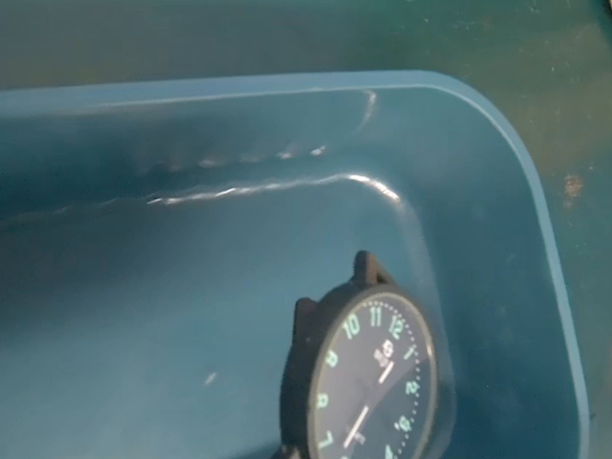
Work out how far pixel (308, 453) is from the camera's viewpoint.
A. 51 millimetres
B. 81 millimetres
B. 81 millimetres
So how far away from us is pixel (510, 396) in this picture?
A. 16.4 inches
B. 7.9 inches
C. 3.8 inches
B. 7.9 inches
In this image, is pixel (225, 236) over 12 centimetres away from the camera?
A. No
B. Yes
B. Yes
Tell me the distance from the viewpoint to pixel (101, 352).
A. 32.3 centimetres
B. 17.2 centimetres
B. 17.2 centimetres
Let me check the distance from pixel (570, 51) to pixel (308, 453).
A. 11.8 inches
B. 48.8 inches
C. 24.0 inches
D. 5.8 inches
A. 11.8 inches
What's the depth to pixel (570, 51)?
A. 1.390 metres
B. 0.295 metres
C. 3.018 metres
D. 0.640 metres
B. 0.295 metres
